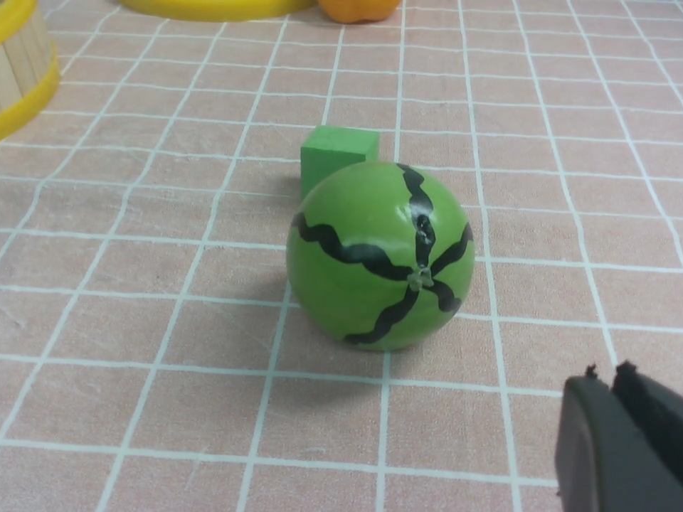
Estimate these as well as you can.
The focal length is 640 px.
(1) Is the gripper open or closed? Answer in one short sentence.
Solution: I can't tell for certain, because only a dark part of the gripper shows at the lower right corner.
(2) Estimate the distance from the camera to the green striped toy watermelon near (380, 256). Give it in centimetres. Digits only.
Solution: 20.1
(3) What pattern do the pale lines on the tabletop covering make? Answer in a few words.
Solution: A grid of squares
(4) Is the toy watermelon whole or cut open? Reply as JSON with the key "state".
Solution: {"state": "whole"}
(5) Which object has the greater depth, point (476, 439) or the small green cube near (338, 153)?
Solution: small green cube near (338, 153)
